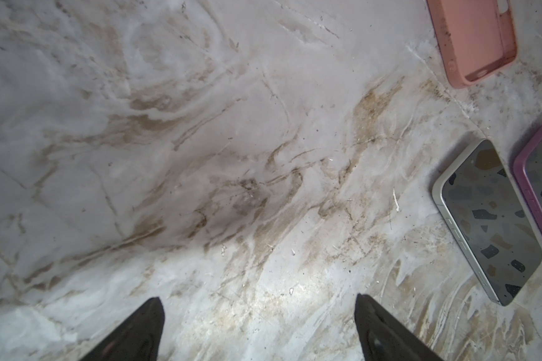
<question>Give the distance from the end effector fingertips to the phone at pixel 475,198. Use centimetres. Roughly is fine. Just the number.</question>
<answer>21</answer>
